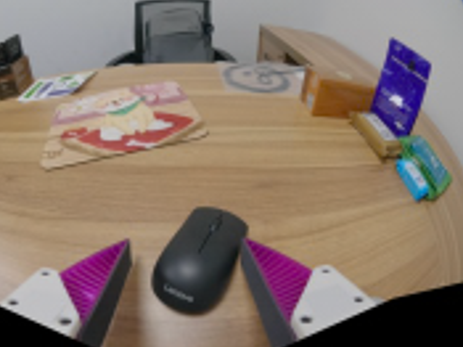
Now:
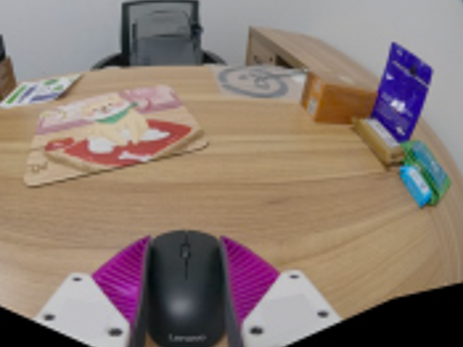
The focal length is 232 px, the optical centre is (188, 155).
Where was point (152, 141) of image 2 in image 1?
[157, 131]
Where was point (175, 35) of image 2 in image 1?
[187, 33]
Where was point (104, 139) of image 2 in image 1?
[114, 128]
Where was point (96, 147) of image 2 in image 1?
[107, 135]
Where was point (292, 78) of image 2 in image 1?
[295, 74]
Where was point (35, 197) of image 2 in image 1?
[50, 178]
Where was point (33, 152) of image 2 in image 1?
[49, 140]
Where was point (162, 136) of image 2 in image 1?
[166, 126]
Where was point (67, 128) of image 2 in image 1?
[81, 119]
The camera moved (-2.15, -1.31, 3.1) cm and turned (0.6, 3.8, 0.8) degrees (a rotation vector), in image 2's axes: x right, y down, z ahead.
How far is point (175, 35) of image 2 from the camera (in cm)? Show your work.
In image 1: (187, 33)
Lens distortion: too large to triangulate
Depth: about 101.1 cm
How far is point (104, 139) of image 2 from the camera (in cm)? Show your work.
In image 1: (114, 128)
Lens distortion: small
With the camera's turn undone = (114, 128) rotated by (-0.6, -3.8, -0.8) degrees = (96, 131)
Disparity in x = 96 - 104 = -8 px, too small to triangulate
Depth: about 31.3 cm
